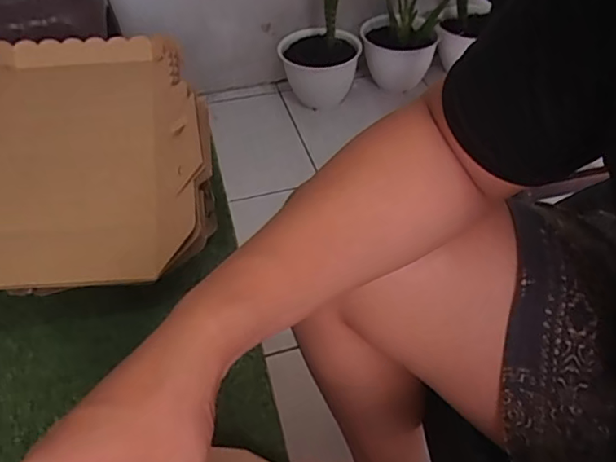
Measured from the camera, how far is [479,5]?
138.5 cm

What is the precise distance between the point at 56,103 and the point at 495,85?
0.509 meters

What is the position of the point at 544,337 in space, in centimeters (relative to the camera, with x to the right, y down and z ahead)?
(19.1, 8.6, 43.5)

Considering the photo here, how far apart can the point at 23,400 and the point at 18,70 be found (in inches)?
17.77

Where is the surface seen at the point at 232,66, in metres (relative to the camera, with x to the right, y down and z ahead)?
(-0.189, -0.416, 1.408)

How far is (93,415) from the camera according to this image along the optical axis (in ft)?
0.864

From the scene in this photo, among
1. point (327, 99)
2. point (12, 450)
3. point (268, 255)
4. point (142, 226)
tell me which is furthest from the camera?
point (327, 99)

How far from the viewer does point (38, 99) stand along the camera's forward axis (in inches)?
25.90

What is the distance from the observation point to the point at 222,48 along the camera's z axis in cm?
135.0

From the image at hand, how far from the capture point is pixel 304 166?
1250 mm

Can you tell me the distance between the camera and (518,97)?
374mm

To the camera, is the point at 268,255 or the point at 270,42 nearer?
the point at 268,255

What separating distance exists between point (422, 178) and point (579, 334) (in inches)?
7.60

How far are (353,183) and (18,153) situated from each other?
1.265 ft

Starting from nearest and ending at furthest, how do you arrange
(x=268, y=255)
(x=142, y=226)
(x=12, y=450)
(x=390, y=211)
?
(x=268, y=255) < (x=390, y=211) < (x=12, y=450) < (x=142, y=226)

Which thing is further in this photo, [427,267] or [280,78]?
[280,78]

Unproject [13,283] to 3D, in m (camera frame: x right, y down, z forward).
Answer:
(-0.225, 0.041, 0.438)

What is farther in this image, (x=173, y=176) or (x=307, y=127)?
(x=307, y=127)

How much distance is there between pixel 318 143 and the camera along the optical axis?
4.873 ft

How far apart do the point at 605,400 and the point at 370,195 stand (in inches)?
10.20

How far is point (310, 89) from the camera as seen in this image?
54.19 inches

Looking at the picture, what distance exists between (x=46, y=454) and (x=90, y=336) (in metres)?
0.253

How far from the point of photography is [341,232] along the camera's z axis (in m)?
0.353
